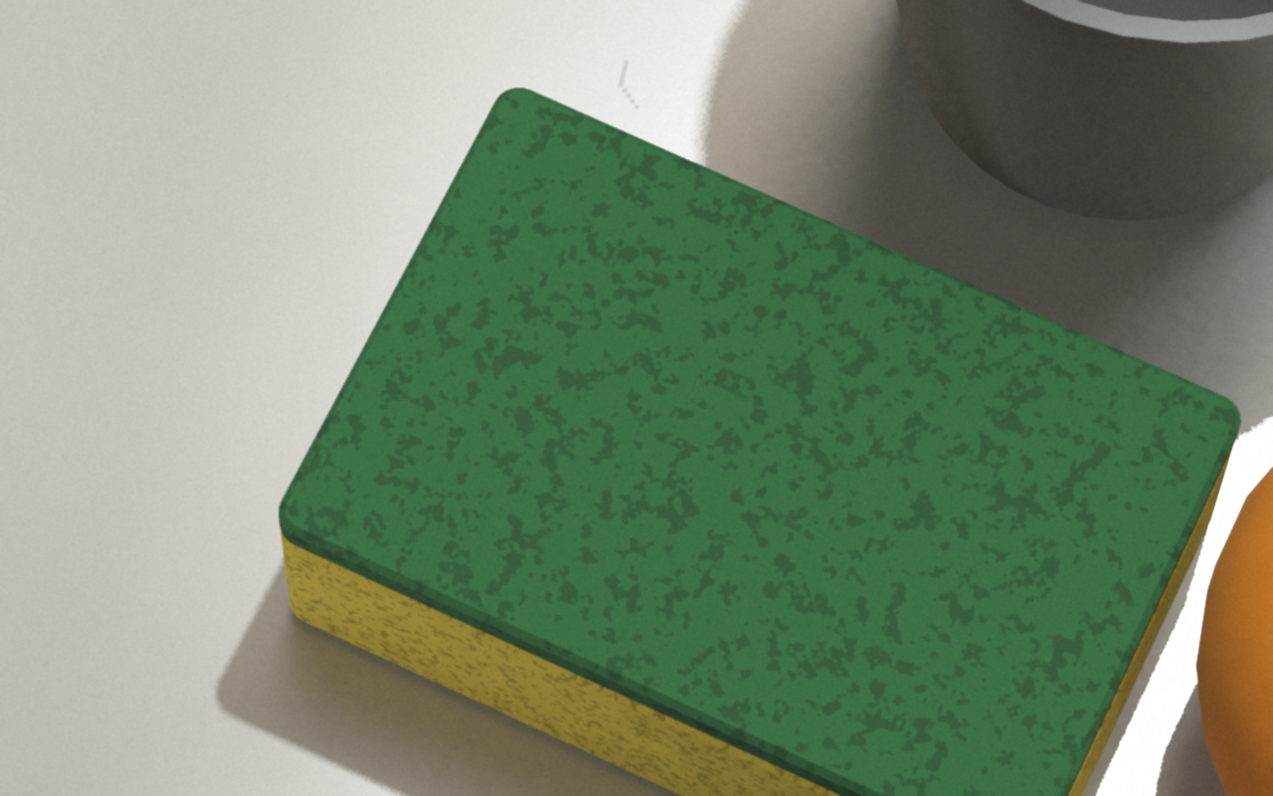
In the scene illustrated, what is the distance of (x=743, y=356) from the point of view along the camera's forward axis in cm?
76.9

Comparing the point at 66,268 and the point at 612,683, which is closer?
the point at 612,683

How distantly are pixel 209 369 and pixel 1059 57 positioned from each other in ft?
0.447

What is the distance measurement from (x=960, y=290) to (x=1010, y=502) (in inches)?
1.23

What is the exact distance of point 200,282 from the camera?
813mm

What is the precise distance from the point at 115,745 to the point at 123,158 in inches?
3.46

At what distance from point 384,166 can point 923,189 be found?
0.253ft

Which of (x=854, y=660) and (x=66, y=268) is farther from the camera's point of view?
(x=66, y=268)

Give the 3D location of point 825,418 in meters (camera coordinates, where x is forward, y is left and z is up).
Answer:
(0.766, -0.025, -0.003)

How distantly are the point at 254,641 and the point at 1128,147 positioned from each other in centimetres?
13.8

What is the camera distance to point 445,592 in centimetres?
75.6

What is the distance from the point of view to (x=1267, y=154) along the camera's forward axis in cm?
80.3

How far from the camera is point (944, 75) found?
79.3cm

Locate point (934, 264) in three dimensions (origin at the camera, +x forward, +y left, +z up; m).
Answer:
(0.815, -0.042, 0.019)

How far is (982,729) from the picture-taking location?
0.750 meters

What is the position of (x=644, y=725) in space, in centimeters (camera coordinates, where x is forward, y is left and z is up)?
(76.4, -0.1, -4.4)

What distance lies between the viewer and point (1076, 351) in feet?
2.525

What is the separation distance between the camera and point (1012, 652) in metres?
0.754

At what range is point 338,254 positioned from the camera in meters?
0.815
